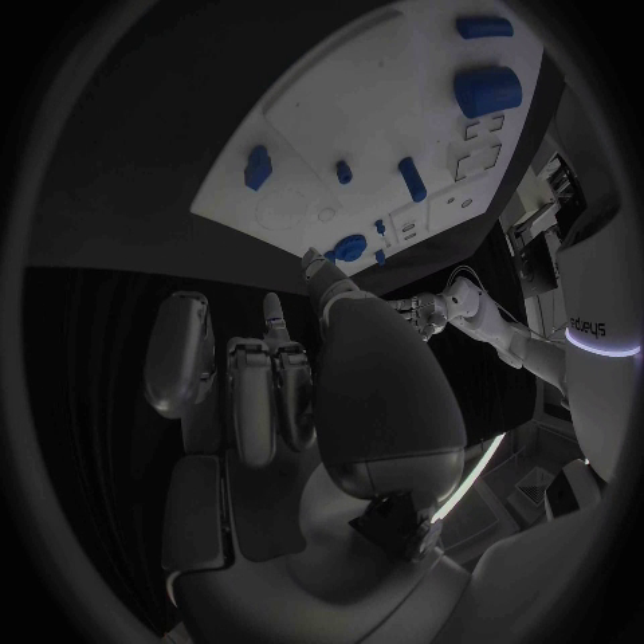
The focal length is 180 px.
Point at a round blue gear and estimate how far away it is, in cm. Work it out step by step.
Location: (349, 248)
Endpoints: (335, 256), (365, 241)
Apparent size = √((365 − 335)² + (256 − 241)²) = 34 px
Real size ≈ 5.8 cm
Distance = focal length × real size / apparent size = 180 × 5.8 / 34 = 30.7 cm
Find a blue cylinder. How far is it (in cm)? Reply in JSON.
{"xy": [416, 188], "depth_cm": 14.1}
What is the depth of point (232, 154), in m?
0.12
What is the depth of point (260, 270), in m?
0.33
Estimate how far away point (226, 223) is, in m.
0.19
